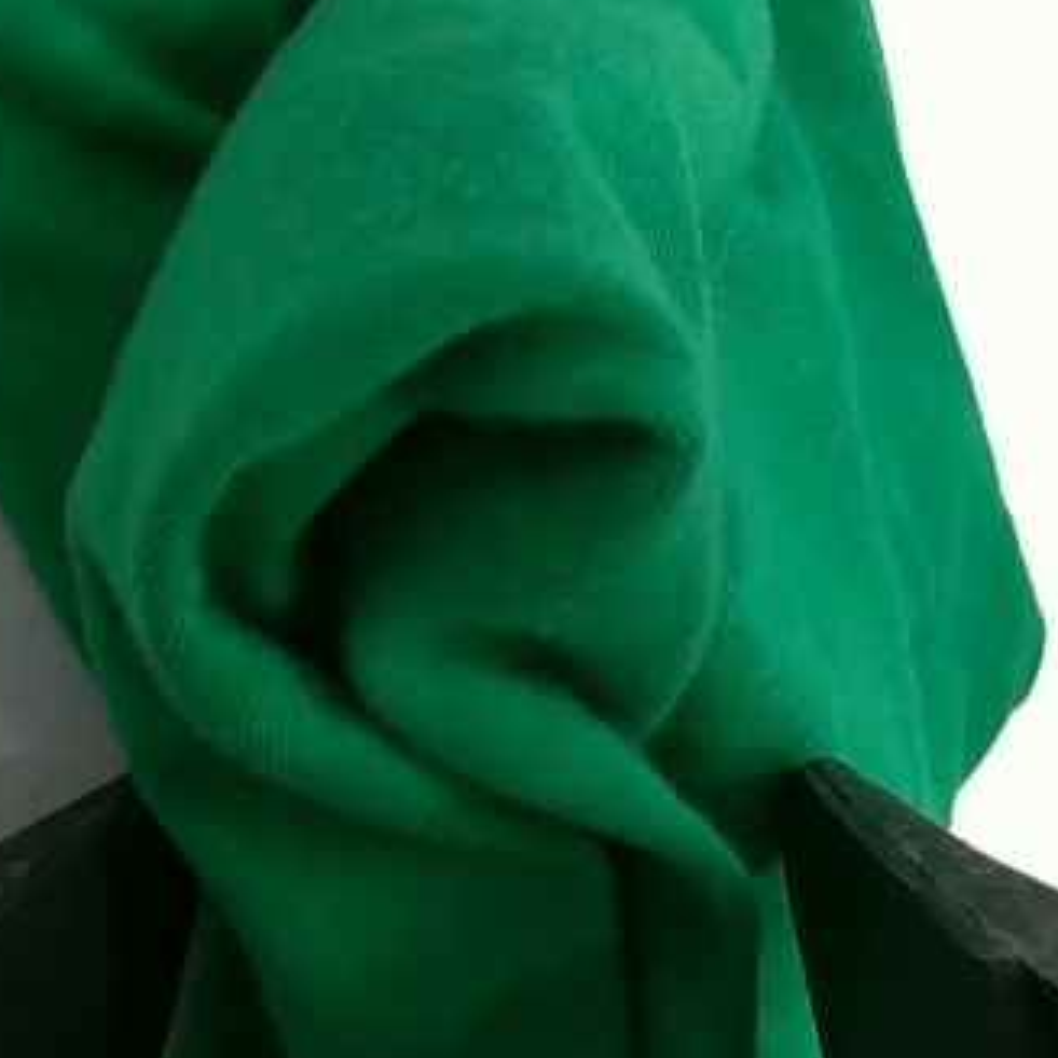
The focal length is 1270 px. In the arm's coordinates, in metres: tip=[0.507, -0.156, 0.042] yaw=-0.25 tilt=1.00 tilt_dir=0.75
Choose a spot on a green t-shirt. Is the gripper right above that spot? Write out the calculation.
Green t-shirt: at (522, 493)
Spot straight below the gripper: (480, 774)
Gap right in the picture ≈ -0.027 m (measured in the arm's xy plane; from this camera angle, the point appears right of the landing spot)
Gap up in the picture ≈ 0.033 m
Picture right, in the arm's axes = (cos(yaw), sin(yaw)) = (cos(-0.25), sin(-0.25)) = (0.969, -0.247)
Picture up, in the arm's axes = (-sin(yaw), cos(yaw)) = (0.247, 0.969)
Move = gap right × picture right + gap up × picture up = -0.027 × (0.969, -0.247) + 0.033 × (0.247, 0.969) = (-0.018, 0.039) m
Goal = tip + move = (0.507, -0.156) + (-0.018, 0.039) = (0.489, -0.117) m
Length of the move = √((-0.018)² + 0.039²) = 0.043 m
Lined up (within 0.02 m)? 0.043 ≥ 0.02, so no
